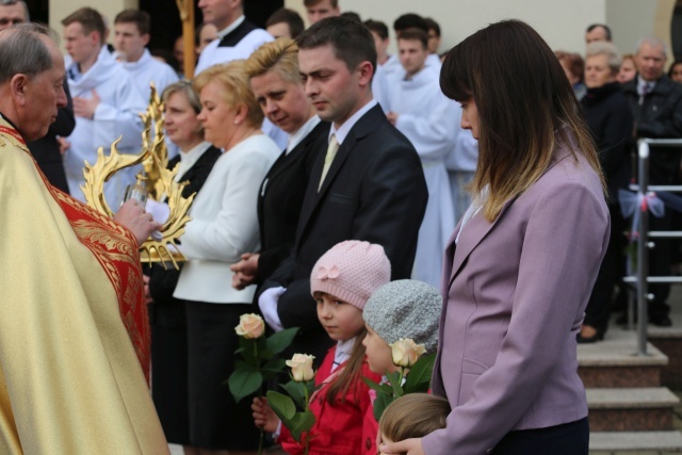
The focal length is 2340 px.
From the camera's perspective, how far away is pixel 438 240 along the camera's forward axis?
1548 centimetres

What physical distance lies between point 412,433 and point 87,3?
61.8ft

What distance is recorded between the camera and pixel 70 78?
1702cm

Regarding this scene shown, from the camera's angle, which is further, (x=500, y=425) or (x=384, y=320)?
(x=384, y=320)

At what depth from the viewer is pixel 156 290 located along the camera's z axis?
10.9 metres

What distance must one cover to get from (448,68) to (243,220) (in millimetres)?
4810

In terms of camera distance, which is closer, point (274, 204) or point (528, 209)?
point (528, 209)

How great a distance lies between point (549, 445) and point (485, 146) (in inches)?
27.5

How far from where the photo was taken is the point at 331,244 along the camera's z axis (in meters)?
8.53

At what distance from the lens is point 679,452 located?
509 inches

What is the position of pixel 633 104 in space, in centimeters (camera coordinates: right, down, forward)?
(221, -93, 1769)

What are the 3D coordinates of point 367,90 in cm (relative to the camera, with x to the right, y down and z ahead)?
(10, -51, 876)

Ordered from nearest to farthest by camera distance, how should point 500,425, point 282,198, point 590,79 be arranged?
point 500,425, point 282,198, point 590,79

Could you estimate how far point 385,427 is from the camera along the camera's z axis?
573cm

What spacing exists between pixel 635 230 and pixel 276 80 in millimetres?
5611

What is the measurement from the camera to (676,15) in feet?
91.0

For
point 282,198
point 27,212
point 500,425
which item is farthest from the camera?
point 282,198

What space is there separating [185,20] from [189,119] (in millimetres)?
5481

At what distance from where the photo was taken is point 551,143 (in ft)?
17.3

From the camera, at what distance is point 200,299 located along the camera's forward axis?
1026cm

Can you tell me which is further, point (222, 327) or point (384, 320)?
point (222, 327)

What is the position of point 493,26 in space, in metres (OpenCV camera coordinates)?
(0.36, -0.47, 5.44)

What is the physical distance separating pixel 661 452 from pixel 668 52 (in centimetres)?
1456
